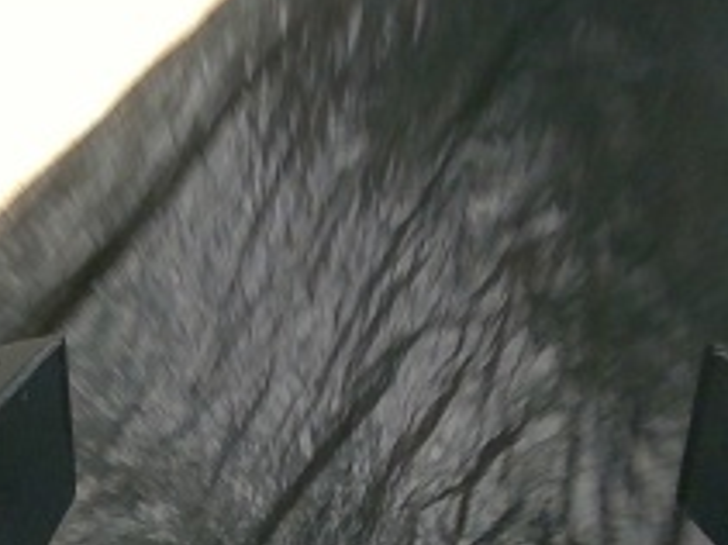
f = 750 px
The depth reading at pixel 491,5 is 21 cm.
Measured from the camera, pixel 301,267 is 15 cm away.
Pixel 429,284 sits 15 cm from the camera.
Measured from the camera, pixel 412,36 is 20 cm away.
